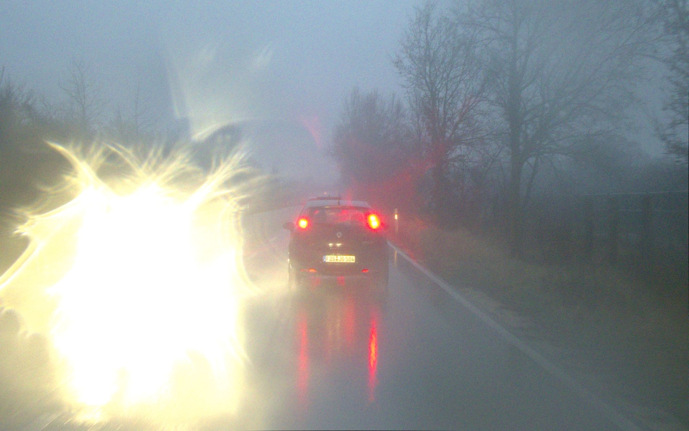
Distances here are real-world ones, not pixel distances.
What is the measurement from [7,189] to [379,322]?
73.5 ft

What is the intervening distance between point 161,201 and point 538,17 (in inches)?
509

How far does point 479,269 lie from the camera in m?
26.0

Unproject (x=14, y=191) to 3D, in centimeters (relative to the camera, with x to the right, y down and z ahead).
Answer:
(-1042, -63, 3905)

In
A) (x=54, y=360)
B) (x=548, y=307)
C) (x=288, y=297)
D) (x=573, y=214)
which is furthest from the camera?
(x=573, y=214)

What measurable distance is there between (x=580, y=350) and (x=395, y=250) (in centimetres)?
689

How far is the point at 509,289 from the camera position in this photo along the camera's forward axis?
20705 mm

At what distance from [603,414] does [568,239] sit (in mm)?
24201

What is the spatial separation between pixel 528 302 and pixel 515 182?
16417 mm

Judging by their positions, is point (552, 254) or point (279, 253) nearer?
point (279, 253)

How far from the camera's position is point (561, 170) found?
36.8m

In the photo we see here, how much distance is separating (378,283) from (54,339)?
7.30 m

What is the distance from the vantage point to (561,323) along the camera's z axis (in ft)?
51.1

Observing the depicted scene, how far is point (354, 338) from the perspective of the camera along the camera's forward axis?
19178 mm

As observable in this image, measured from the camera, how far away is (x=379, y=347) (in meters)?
19.2

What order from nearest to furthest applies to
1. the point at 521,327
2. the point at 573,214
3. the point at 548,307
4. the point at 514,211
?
the point at 521,327
the point at 548,307
the point at 573,214
the point at 514,211

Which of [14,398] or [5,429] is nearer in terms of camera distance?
[5,429]

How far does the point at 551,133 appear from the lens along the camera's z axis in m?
31.7

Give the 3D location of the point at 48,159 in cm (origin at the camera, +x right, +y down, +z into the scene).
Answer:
(-1067, -186, 4465)

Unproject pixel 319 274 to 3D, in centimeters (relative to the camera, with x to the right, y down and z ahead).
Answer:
(-35, 98, 1918)

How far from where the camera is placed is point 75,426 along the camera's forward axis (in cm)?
820

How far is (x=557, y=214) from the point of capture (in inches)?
1272

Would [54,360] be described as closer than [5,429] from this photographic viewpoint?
No
